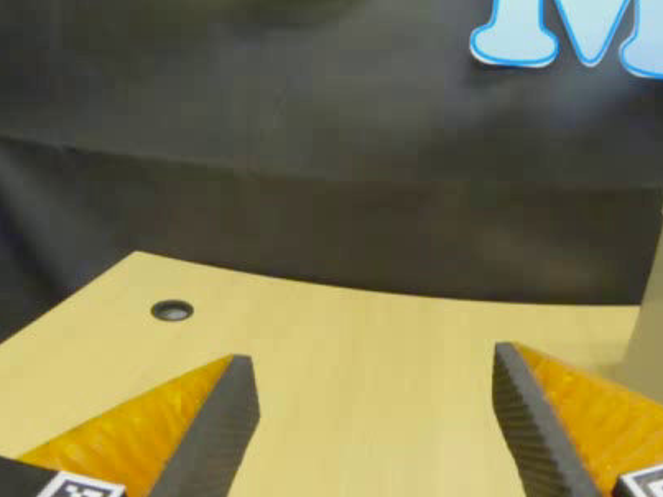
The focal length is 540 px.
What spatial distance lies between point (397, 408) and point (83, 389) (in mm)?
347

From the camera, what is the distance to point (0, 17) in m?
0.737

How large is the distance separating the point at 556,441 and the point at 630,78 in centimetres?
67.6

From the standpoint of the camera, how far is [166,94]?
0.734 metres

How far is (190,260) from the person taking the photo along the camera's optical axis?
85.8 cm

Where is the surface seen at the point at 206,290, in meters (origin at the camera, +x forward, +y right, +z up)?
(0.782, -0.187, -0.077)

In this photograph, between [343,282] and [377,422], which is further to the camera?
[343,282]

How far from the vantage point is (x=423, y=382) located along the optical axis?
60.2 centimetres

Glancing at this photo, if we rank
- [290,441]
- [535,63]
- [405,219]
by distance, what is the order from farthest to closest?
[405,219] → [535,63] → [290,441]

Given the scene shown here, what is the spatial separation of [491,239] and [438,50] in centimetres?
31.3

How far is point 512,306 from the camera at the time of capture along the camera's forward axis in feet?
2.512

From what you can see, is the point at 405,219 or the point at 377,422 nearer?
the point at 377,422

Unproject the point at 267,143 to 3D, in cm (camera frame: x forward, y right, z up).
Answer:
(73.7, -9.3, 16.8)

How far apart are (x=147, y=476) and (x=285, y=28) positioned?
0.685 m

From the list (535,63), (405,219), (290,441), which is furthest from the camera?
(405,219)

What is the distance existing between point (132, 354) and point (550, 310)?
1.927 feet

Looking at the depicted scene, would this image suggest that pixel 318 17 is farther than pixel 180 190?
No

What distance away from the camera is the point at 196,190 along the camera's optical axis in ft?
2.606

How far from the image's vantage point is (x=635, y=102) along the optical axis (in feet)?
1.985

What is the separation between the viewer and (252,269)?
0.836 m

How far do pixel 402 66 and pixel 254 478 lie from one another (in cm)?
58.1

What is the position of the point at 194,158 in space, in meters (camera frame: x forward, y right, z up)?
(0.772, -0.209, 0.148)

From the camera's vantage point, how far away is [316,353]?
655mm
